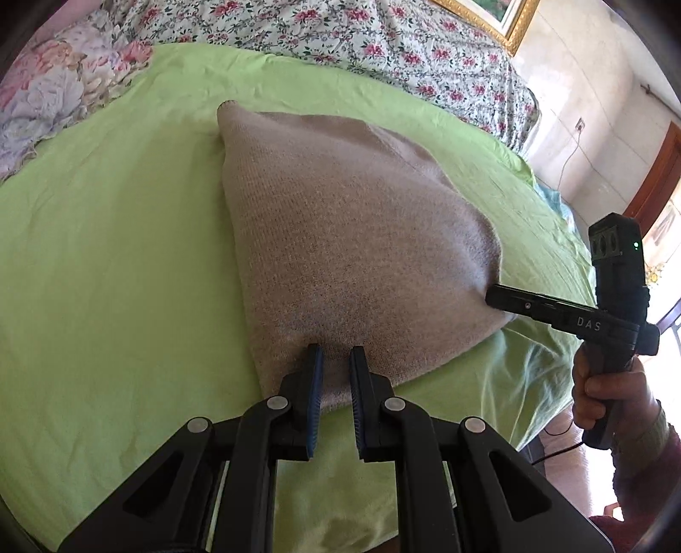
<question>Identify whichever of the point at 465,99 and the point at 237,200 lies farther from the camera.</question>
<answer>The point at 465,99</answer>
<question>Find the beige knitted garment and give the pixel. (Use "None" if it's out of view.)</question>
<answer>340,238</answer>
<question>Need depth of the point at 513,181 from the camera. Roughly is fine. Write numbers in words.</question>
<answer>Sixty-five centimetres</answer>
